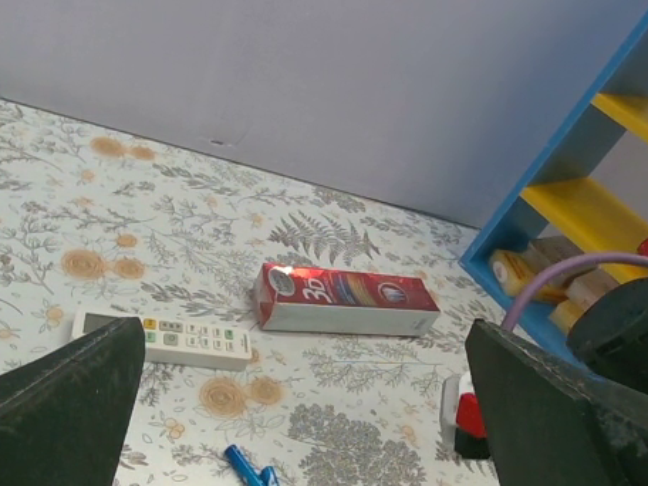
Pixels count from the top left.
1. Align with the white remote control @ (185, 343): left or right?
Left.
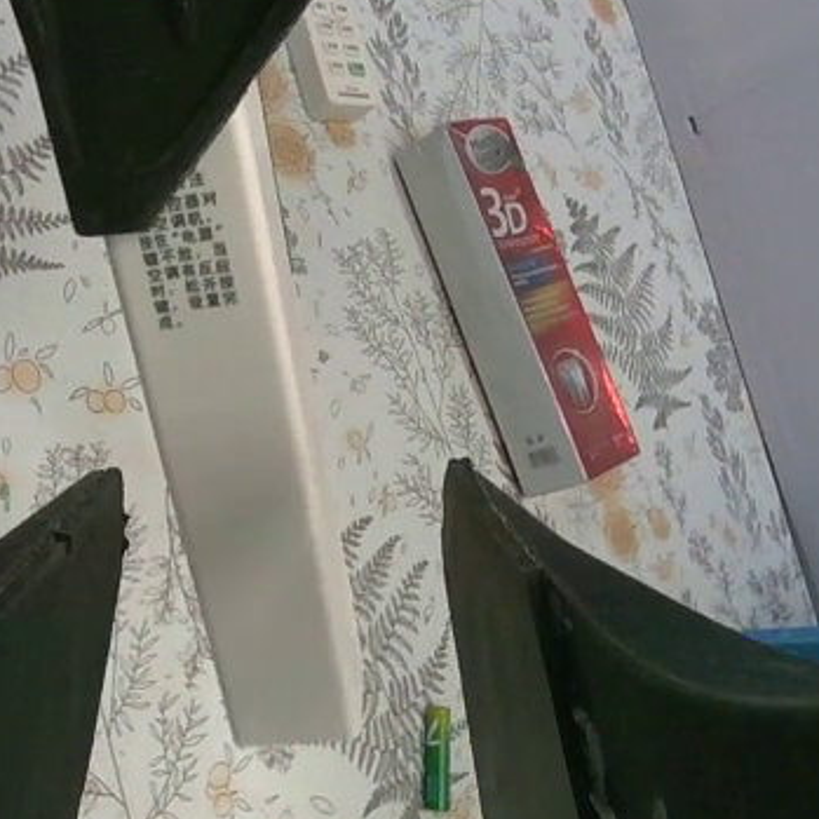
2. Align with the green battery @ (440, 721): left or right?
Right.
